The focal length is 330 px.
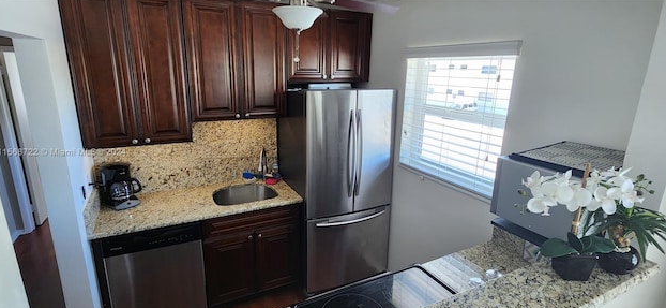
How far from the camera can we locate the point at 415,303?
1.53 m

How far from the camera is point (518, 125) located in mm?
1884

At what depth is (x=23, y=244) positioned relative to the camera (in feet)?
11.5

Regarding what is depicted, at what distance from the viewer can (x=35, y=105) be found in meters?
1.57

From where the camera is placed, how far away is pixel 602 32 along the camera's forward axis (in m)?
1.48

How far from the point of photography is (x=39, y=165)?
5.34 ft

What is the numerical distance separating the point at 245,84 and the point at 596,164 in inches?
85.7

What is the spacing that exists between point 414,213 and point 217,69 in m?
1.90

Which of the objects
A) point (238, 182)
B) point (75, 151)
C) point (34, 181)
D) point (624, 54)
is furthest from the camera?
point (34, 181)

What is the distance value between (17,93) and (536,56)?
4.85m

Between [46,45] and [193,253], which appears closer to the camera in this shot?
[46,45]

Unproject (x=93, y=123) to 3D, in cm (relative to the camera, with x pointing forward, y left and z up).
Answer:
(212, 152, 19)

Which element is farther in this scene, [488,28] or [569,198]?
[488,28]

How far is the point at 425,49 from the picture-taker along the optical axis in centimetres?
238

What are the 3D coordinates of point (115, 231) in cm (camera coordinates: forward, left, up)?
(207, 136, -48)

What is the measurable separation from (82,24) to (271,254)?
2.01 meters

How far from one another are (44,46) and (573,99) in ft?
8.32

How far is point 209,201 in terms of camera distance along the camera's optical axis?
2576 mm

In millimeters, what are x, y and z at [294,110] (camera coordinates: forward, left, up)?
(2605, 297, 344)

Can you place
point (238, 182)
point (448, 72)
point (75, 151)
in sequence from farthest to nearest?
point (238, 182) > point (448, 72) > point (75, 151)

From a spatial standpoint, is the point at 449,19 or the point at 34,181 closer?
the point at 449,19

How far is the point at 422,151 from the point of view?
263 centimetres

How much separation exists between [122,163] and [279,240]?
1.36 m
